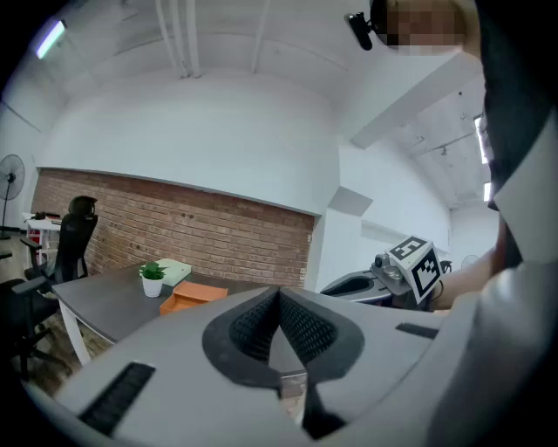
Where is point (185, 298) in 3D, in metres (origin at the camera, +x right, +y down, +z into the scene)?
(-0.443, 0.354, 0.492)

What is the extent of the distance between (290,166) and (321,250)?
0.77 metres

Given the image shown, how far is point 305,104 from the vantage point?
4.113ft

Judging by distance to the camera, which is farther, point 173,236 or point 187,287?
point 173,236

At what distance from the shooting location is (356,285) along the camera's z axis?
20.3cm

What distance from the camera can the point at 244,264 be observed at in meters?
1.07

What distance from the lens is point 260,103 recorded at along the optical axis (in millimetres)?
1100

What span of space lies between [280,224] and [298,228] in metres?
0.18

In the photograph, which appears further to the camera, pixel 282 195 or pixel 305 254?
pixel 305 254

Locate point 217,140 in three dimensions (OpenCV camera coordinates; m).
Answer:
(-0.531, -0.702, 0.961)

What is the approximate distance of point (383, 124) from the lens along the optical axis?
0.80 meters

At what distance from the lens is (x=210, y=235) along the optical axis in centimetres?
102.2

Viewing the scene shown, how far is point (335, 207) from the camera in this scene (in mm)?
1117

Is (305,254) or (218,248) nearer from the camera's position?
(218,248)

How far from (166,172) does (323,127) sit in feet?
5.30

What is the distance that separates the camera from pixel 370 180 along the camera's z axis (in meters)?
1.09

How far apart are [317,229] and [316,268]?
357 millimetres

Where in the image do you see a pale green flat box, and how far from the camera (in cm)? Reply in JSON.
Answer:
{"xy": [180, 271], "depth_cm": 75.8}
